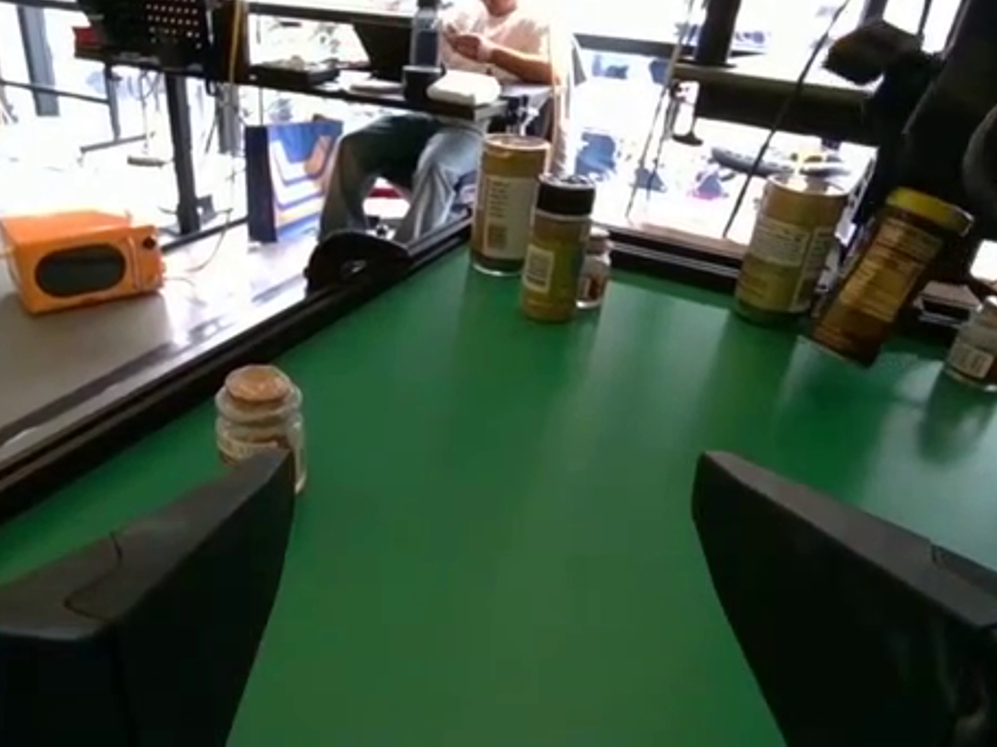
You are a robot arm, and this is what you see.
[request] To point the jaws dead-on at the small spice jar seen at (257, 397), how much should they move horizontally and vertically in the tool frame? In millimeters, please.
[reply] left 89, down 70
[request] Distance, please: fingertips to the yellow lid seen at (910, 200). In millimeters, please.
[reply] 417
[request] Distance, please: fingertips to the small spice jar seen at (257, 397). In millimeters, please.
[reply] 228
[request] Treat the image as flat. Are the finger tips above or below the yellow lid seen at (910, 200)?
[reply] below
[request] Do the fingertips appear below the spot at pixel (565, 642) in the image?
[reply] no
